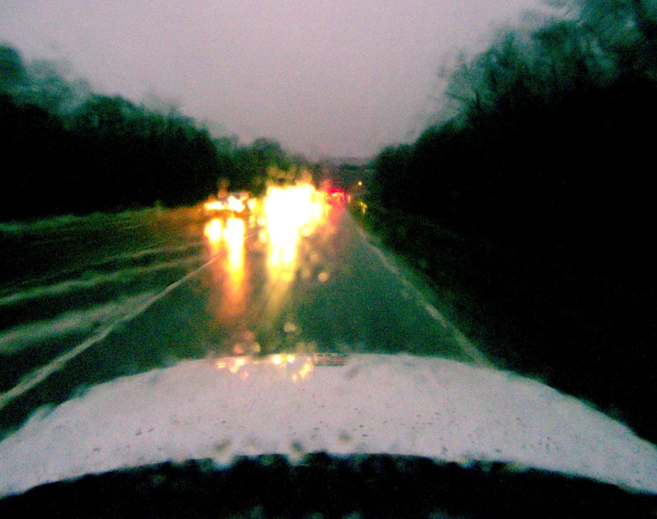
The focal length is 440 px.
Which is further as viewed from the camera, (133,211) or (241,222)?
(133,211)

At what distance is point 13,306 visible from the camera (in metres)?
6.38

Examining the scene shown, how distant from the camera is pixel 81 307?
20.0 ft

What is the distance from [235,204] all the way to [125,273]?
63.4 feet

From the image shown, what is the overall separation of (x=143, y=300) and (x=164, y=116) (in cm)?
4014

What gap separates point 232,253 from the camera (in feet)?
37.3

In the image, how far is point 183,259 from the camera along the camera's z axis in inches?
384

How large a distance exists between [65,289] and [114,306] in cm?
189

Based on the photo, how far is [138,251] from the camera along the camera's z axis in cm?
1135

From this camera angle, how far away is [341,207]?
123 ft

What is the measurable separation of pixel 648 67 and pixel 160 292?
10.0 metres

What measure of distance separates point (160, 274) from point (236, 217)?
18960 millimetres

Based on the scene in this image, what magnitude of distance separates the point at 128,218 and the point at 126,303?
68.8 ft

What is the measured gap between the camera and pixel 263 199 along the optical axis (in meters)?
51.5

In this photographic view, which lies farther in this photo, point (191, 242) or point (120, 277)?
point (191, 242)

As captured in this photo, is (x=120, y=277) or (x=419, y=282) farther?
(x=120, y=277)

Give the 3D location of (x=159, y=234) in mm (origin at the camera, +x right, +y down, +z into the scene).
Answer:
(-10703, -1536, 27221)

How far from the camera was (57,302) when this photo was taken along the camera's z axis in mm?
6555

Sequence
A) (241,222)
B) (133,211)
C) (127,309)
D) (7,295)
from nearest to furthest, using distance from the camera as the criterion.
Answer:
(127,309) < (7,295) < (241,222) < (133,211)

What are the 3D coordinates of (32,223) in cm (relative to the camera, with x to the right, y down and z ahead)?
(-1523, -177, 2176)

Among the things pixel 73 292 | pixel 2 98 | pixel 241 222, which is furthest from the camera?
pixel 241 222

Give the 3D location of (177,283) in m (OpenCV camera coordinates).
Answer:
(-2.57, 0.39, 7.47)

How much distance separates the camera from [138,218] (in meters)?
25.8
